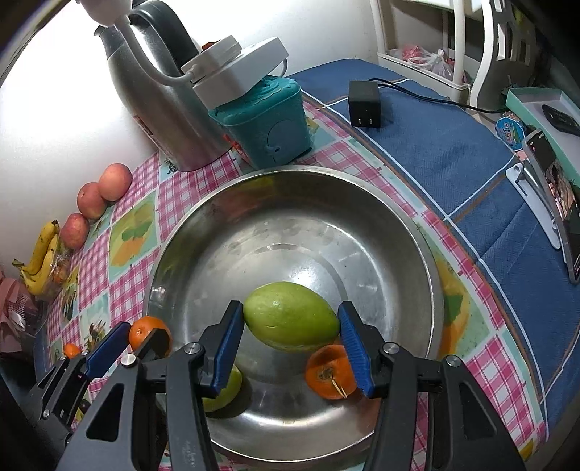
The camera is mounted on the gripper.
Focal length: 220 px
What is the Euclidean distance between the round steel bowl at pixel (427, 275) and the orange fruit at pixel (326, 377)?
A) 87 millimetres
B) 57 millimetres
A

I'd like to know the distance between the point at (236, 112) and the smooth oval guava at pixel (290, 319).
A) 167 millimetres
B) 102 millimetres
A

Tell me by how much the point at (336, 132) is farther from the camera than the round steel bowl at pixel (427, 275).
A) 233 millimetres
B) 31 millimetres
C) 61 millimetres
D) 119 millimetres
D

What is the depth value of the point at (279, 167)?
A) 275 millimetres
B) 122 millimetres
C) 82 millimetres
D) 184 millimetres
D

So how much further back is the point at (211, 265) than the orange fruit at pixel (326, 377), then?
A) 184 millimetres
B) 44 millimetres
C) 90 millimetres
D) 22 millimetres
C

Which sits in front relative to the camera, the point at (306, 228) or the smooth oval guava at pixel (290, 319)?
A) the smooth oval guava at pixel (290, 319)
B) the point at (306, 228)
A

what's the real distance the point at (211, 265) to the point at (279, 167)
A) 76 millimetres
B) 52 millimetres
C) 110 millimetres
C

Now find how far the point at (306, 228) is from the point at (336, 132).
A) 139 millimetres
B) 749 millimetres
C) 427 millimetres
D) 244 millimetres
A

